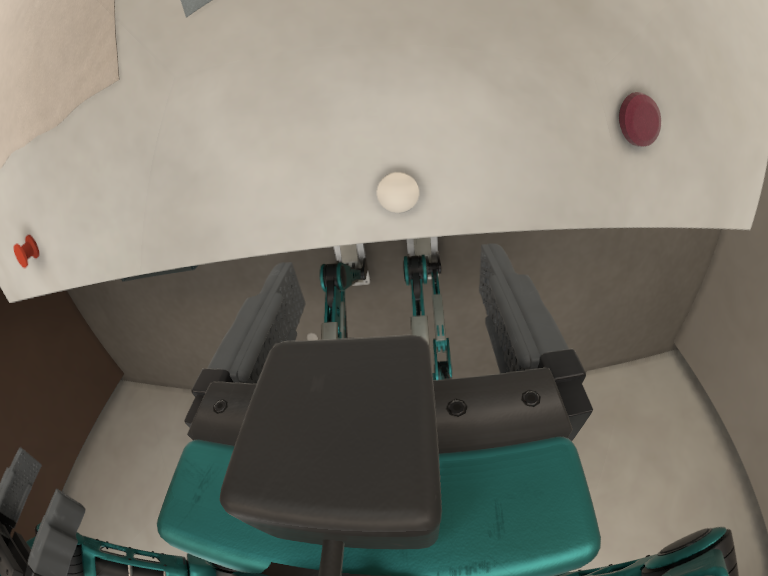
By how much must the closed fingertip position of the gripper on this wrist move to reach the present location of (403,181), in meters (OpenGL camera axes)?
(0.017, 0.096, -0.129)

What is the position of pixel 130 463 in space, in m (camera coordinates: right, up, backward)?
(-1.688, -1.168, -1.339)

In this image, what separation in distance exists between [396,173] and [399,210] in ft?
0.127

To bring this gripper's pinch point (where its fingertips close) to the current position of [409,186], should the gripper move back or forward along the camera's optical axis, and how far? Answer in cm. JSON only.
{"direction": "forward", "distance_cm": 13.1}

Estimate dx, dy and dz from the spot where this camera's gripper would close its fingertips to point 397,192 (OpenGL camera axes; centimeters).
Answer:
(1.1, 8.7, -13.5)

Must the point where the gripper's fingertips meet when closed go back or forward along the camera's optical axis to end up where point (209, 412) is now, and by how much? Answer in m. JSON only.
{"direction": "back", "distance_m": 0.088}

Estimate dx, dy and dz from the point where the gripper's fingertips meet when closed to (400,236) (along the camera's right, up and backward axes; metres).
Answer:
(0.016, 0.050, -0.176)

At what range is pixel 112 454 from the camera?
1371 millimetres

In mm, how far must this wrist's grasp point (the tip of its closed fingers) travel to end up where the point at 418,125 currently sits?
184

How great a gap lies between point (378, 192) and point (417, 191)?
3.8cm

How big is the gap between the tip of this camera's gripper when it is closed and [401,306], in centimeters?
119.8

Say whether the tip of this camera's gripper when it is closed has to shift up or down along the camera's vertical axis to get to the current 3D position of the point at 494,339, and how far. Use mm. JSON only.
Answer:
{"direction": "down", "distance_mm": 28}

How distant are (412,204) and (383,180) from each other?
0.038 meters

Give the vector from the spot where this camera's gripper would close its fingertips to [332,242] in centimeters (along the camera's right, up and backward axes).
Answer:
(-5.9, 4.4, -18.3)

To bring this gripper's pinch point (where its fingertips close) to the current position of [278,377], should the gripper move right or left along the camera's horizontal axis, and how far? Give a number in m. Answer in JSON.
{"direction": "left", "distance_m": 0.020}

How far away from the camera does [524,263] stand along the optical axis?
1199mm

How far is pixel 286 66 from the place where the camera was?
0.230m

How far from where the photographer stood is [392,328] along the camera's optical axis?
4.686 feet

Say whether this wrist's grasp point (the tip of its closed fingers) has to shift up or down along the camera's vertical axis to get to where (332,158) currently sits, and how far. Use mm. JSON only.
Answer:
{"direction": "up", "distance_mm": 121}

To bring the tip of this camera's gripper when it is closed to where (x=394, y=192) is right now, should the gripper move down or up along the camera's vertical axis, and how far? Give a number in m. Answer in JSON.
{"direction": "up", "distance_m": 0.087}
